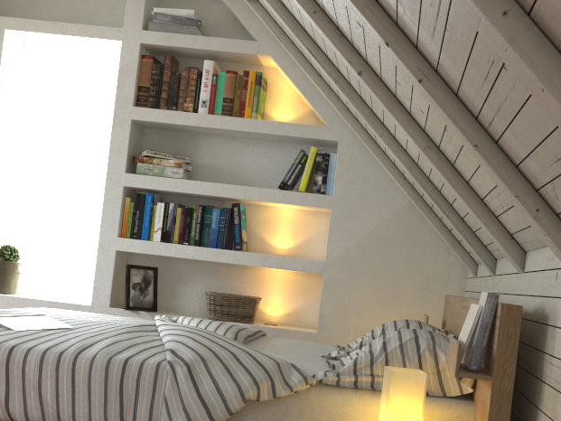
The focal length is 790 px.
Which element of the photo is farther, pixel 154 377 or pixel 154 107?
pixel 154 107

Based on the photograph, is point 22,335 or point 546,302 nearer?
point 546,302

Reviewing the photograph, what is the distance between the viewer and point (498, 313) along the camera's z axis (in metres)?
1.75

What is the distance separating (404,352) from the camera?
2.09m

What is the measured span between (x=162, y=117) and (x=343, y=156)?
0.92 meters

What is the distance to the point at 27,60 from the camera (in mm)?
4384

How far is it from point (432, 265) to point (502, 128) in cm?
241

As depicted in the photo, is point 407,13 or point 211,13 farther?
point 211,13

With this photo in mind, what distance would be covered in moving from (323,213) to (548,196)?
2.62 meters

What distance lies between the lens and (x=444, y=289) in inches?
148

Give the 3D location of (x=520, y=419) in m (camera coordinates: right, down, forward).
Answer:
(0.58, 0.51, 1.86)

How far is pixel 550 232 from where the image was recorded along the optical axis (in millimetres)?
1514

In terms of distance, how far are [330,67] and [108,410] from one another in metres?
1.43

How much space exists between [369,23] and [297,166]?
236cm

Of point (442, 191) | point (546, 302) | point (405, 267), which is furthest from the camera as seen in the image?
point (405, 267)

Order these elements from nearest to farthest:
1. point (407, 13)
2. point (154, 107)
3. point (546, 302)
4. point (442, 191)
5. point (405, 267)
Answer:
point (407, 13), point (546, 302), point (442, 191), point (405, 267), point (154, 107)

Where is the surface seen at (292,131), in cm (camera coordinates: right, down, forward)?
(6, -38, 394)

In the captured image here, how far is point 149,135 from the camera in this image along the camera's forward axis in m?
4.25

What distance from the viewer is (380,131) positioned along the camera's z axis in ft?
9.15

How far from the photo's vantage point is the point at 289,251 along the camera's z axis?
13.4ft

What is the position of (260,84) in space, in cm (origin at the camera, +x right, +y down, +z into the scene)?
(-9, -62, 402)

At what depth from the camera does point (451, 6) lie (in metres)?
1.21

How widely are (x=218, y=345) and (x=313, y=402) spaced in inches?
13.0
